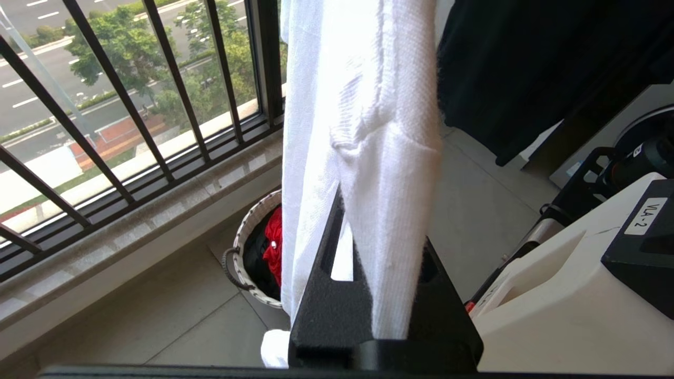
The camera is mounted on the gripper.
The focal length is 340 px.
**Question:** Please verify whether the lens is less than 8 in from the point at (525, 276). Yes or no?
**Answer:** no

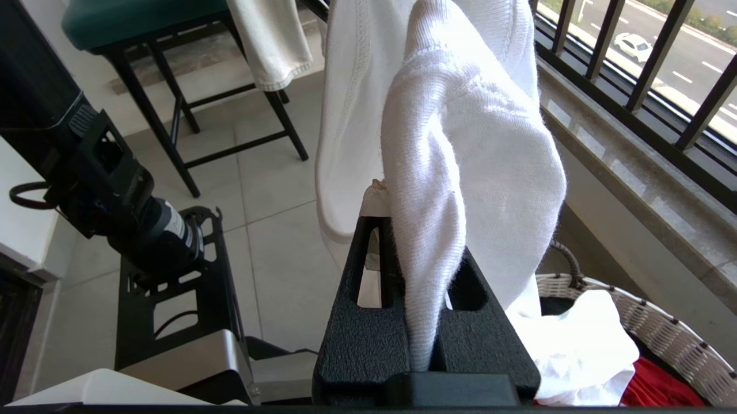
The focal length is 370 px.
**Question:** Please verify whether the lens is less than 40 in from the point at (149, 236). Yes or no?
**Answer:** yes

